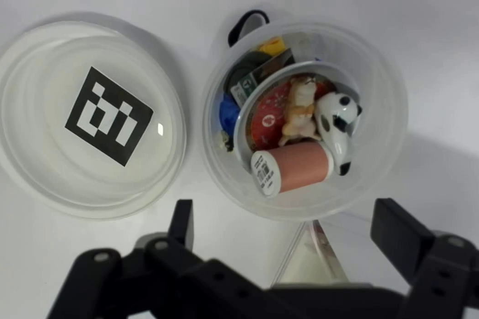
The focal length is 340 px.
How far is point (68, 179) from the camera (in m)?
0.28
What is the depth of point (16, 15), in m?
0.24
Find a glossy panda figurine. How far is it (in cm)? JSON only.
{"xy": [338, 110], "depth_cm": 19.4}
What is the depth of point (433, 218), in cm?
29.1
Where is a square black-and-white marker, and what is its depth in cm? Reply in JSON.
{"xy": [110, 117], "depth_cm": 25.1}
